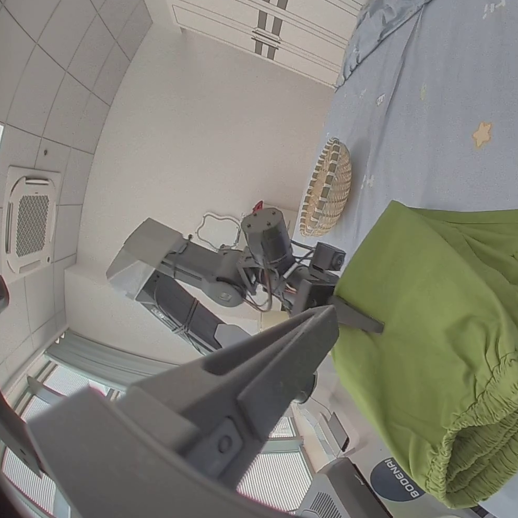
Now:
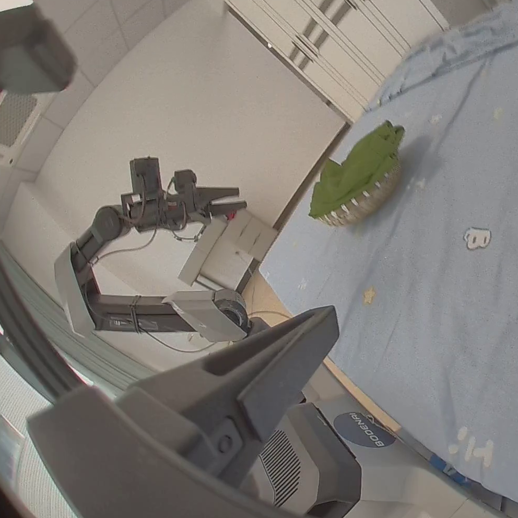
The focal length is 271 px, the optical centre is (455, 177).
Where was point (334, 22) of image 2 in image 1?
[282, 6]
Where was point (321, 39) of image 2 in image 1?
[277, 26]
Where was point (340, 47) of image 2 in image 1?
[296, 27]
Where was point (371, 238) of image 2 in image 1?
[345, 240]
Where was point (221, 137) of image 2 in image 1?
[222, 148]
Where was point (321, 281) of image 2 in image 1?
hidden
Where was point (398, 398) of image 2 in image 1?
hidden
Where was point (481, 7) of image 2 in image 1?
out of view
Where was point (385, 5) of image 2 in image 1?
out of view
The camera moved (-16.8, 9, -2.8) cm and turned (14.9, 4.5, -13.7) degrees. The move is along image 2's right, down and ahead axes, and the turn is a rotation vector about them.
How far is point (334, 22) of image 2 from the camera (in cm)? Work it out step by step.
Match in image 1: (282, 6)
Lens distortion: too large to triangulate
Estimated depth ≈ 161.5 cm
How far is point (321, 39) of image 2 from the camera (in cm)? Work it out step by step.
Match in image 1: (277, 26)
Lens distortion: too large to triangulate
Estimated depth ≈ 179.3 cm
